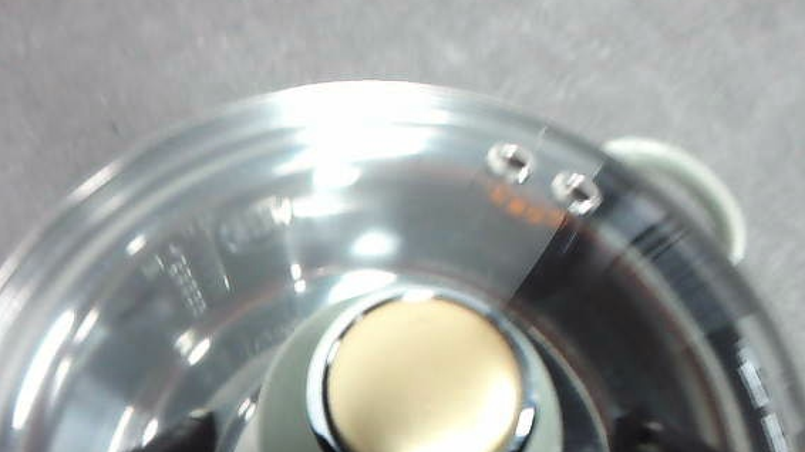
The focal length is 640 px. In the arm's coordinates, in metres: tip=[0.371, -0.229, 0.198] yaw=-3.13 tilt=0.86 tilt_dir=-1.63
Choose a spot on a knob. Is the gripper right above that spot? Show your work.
Knob: at (423, 391)
Spot straight below the gripper: (418, 429)
Offset right in the picture ≈ 0.000 m
Offset up in the picture ≈ 0.005 m
Picture right, in the arm's axes = (cos(yaw), sin(yaw)) = (cos(-3.13), sin(-3.13)) = (-1.000, -0.012)
Picture up, in the arm's axes = (-sin(yaw), cos(yaw)) = (0.012, -1.000)
Move = offset right × picture right + offset up × picture up = 0.000 × (-1.000, -0.012) + 0.005 × (0.012, -1.000) = (0.000, -0.005) m
Goal = tip + move = (0.371, -0.229) + (0.000, -0.005) = (0.371, -0.234) m
Length of the move = √(0.000² + (-0.005)²) = 0.005 m
Lined up (within 0.02 m)? 0.005 < 0.02, so yes
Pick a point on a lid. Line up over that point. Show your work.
Lid: at (239, 229)
Spot straight below the gripper: (418, 429)
Offset right in the picture ≈ -0.055 m
Offset up in the picture ≈ 0.083 m
Picture right, in the arm's axes = (cos(yaw), sin(yaw)) = (cos(-3.13), sin(-3.13)) = (-1.000, -0.012)
Picture up, in the arm's axes = (-sin(yaw), cos(yaw)) = (0.012, -1.000)
Move = offset right × picture right + offset up × picture up = -0.055 × (-1.000, -0.012) + 0.083 × (0.012, -1.000) = (0.056, -0.082) m
Goal = tip + move = (0.371, -0.229) + (0.056, -0.082) = (0.427, -0.311) m
Length of the move = √(0.056² + (-0.082)²) = 0.099 m
Already lined up (within 0.02 m)? 0.099 ≥ 0.02, so no
